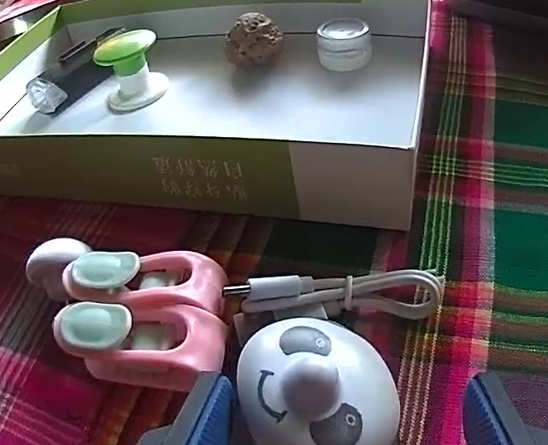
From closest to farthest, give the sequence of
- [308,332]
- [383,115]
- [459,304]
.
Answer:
[308,332] < [459,304] < [383,115]

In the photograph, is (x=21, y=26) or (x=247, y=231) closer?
(x=247, y=231)

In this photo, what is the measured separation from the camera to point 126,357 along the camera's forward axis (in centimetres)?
12.9

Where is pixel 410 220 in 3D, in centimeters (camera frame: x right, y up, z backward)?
(4.6, 0.1, -17.0)

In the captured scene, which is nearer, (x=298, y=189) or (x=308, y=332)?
(x=308, y=332)

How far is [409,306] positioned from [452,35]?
0.625ft

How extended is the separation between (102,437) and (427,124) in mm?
173

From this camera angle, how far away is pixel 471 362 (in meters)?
0.130

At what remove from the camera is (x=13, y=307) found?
0.566ft

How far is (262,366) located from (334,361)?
0.056ft

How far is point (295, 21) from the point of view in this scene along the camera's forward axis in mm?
271

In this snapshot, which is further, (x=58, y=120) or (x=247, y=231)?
(x=58, y=120)

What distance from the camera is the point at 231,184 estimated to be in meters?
0.171

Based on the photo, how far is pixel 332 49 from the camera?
9.26 inches

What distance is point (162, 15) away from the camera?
29.0 centimetres

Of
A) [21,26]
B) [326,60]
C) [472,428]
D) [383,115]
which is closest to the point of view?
[472,428]

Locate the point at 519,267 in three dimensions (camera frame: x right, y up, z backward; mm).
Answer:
(78, -14, -149)

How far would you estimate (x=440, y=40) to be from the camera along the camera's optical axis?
0.854ft

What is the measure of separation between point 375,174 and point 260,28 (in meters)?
0.124

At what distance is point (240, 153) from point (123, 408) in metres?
0.085

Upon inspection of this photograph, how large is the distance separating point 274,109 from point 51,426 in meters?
0.160

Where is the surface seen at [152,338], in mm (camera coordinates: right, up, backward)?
(-33, -31, -133)

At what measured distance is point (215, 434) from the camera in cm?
10.2
